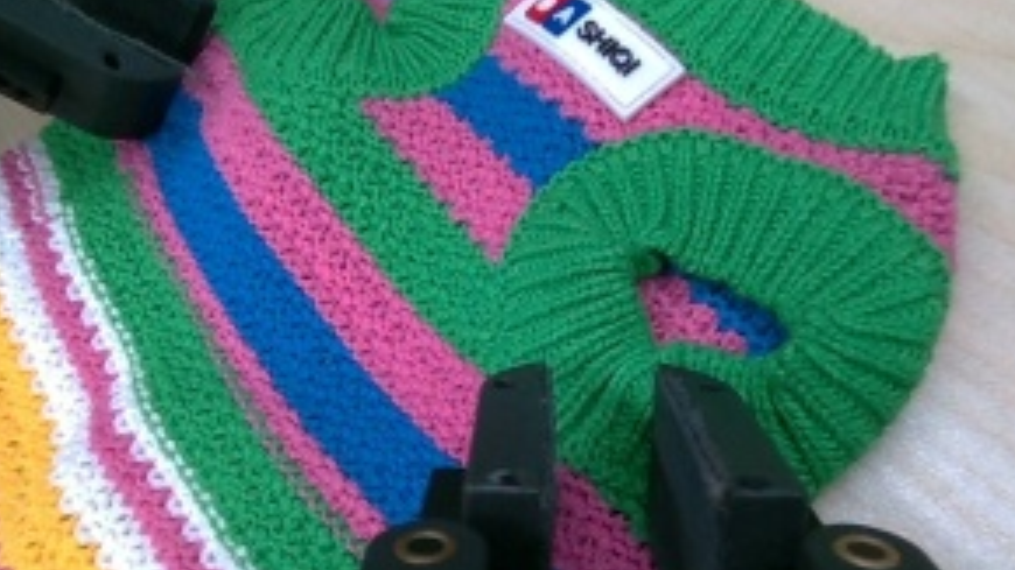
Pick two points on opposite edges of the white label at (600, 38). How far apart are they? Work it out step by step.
Physical span ≈ 1.3 cm
Edge pixels: (572, 72), (622, 13)
Apparent span = √((622 - 572)² + (72 - 13)²) = 77 px
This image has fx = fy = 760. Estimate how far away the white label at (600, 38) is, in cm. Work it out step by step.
Depth = focal length · physical span / apparent span = 760 · 1.3 / 77 = 12.8 cm
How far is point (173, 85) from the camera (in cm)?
15.3
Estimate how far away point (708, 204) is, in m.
0.105
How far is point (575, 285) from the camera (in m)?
0.102
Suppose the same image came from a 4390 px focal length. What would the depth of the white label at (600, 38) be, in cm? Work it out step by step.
Depth = focal length · physical span / apparent span = 4390 · 1.3 / 77 = 74.1 cm
